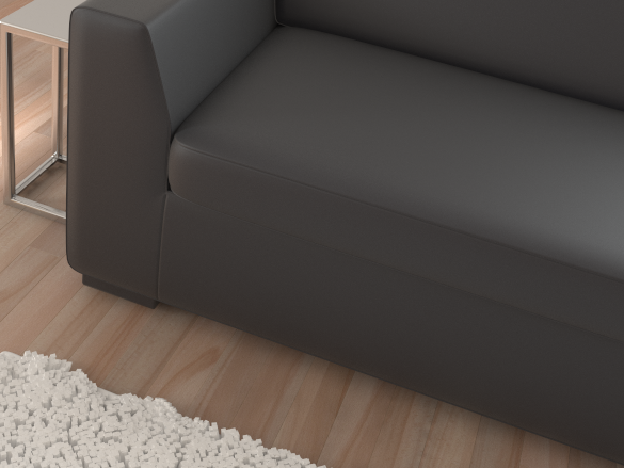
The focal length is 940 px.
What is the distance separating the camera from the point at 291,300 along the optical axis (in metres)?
1.79

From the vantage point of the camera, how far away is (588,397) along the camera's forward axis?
1.68m

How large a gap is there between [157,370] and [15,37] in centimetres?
148

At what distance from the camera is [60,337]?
1869 mm

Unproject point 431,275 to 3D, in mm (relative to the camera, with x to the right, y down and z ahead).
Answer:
(203, 69, 1624)

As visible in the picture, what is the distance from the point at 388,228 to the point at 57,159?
1072mm

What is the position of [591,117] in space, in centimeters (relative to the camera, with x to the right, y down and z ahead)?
(57, -24, 191)

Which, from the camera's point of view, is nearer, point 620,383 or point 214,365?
point 620,383

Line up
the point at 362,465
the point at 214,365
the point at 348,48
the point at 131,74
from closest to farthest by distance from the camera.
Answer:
the point at 131,74
the point at 362,465
the point at 214,365
the point at 348,48

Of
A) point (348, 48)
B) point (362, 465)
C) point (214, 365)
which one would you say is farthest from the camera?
point (348, 48)

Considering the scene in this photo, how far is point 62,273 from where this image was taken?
202cm

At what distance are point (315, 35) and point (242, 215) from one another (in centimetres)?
56

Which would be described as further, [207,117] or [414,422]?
[414,422]

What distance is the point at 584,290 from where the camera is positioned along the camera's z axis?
1541 millimetres

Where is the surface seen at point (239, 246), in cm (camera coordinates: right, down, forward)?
(-14, 2, 176)

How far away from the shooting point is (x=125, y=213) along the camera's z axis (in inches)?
71.0

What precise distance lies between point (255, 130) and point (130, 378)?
0.53m

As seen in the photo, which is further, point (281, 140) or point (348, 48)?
point (348, 48)

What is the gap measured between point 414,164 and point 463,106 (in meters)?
0.27

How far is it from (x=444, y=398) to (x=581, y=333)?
31cm

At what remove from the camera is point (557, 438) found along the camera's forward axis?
1.77 meters

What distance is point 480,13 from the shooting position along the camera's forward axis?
1.97 meters

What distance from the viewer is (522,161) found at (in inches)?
67.9
